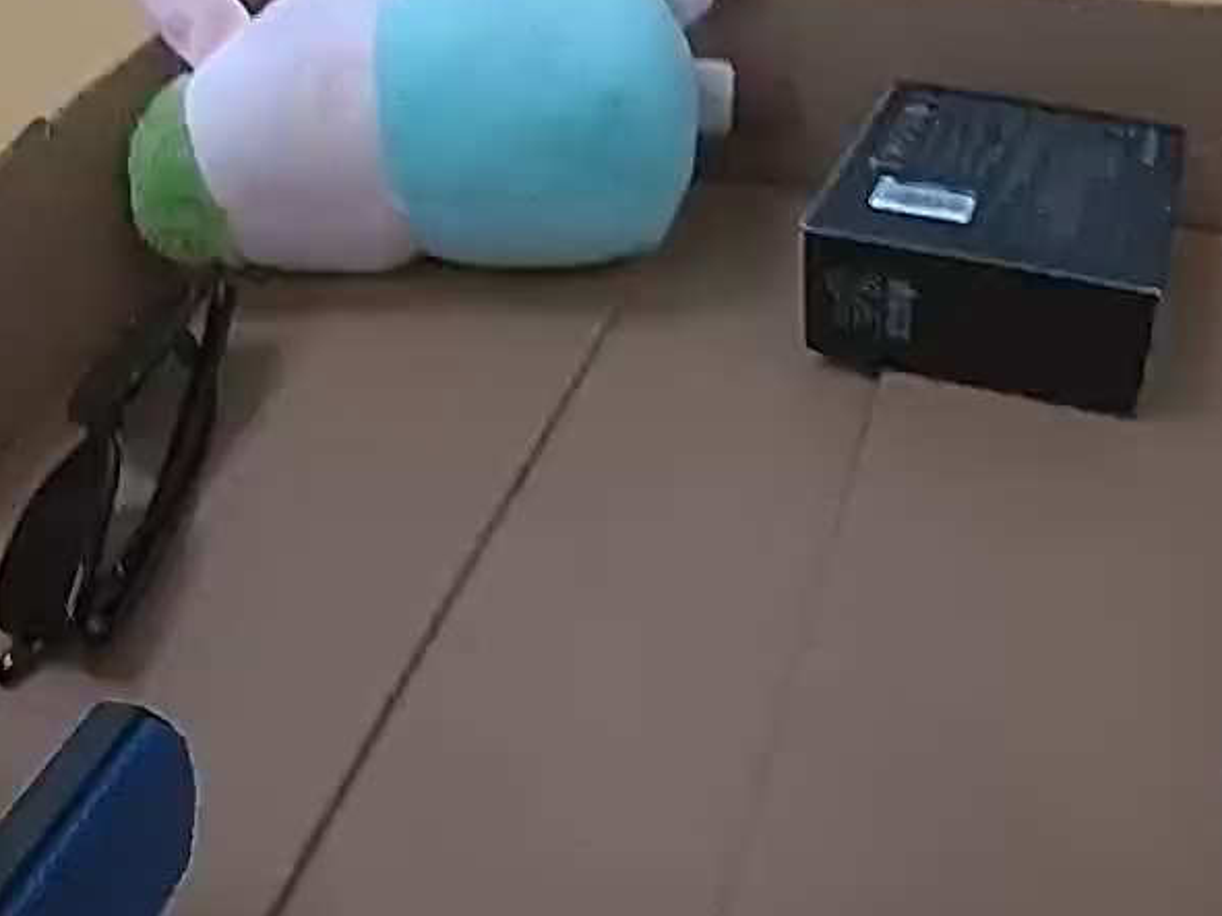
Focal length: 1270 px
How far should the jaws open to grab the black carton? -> 9.9cm.
